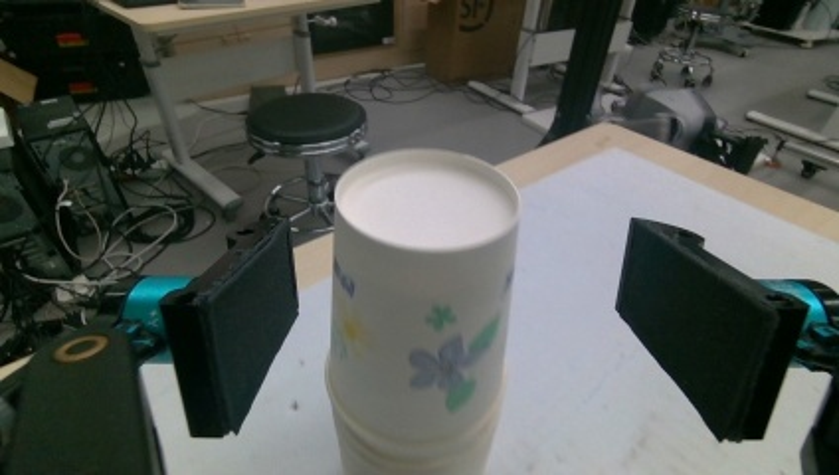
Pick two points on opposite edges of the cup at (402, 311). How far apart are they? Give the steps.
Real span ≈ 5.3 cm
Edge pixels: (333, 308), (507, 317)
Span in the image = √((507 − 333)² + (317 − 308)²) = 174 px
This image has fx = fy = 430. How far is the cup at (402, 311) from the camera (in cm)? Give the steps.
Depth = focal length × real span / span in the image = 430 × 5.3 / 174 = 13.1 cm
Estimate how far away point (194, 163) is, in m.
1.582
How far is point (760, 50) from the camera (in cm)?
354.1
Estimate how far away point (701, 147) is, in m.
1.764
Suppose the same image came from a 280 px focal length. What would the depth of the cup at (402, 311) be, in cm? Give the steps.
Depth = focal length × real span / span in the image = 280 × 5.3 / 174 = 8.5 cm
